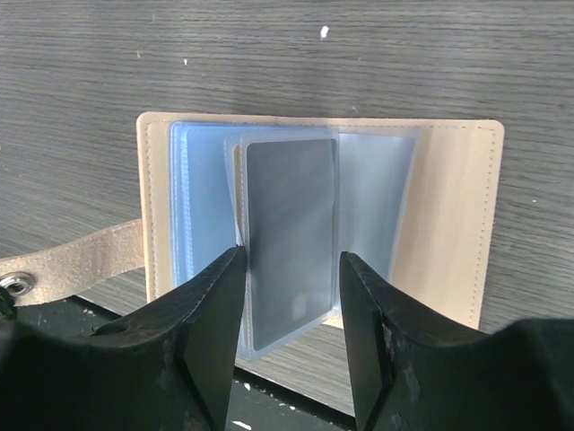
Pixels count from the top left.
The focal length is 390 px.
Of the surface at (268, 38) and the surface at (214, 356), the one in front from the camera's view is the surface at (214, 356).
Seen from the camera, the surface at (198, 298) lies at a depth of ninety-six millimetres.
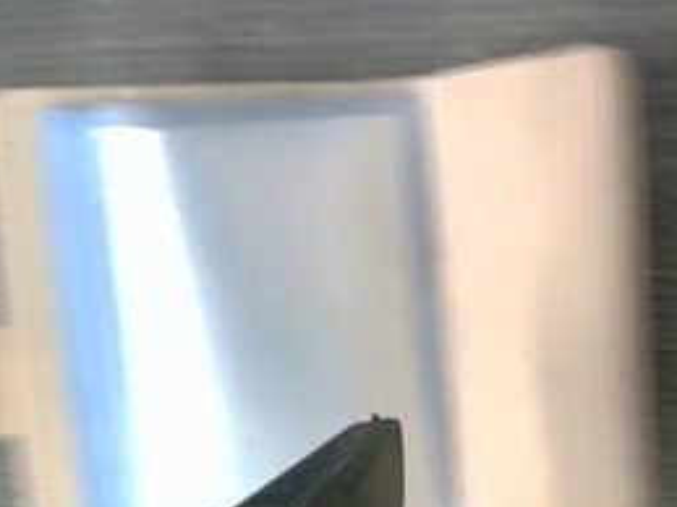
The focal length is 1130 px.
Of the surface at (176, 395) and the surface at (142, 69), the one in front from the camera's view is the surface at (176, 395).
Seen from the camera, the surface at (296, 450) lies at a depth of two hundred fifteen millimetres.
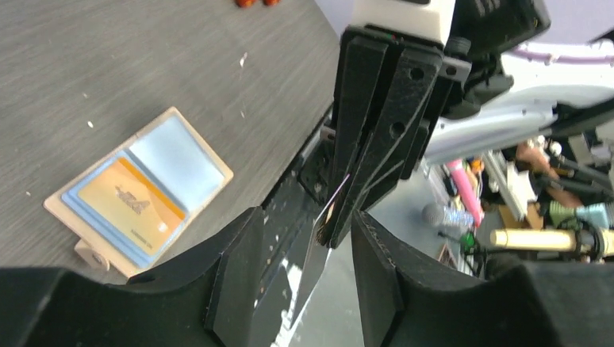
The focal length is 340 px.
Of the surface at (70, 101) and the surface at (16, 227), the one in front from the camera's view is the surface at (16, 227).
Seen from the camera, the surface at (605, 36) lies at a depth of three hundred ninety-three millimetres.
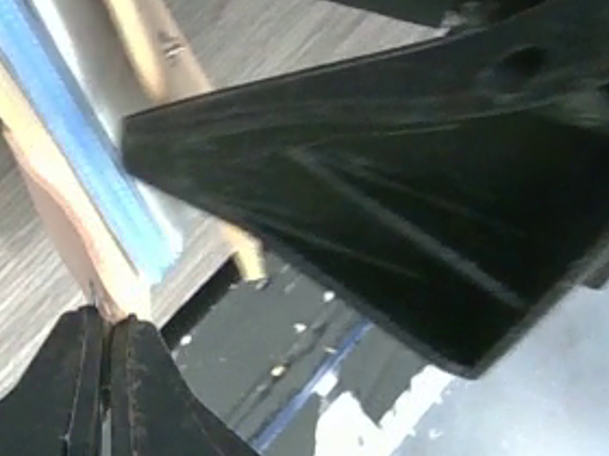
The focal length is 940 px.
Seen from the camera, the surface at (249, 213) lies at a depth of one hundred eighty-three millimetres.
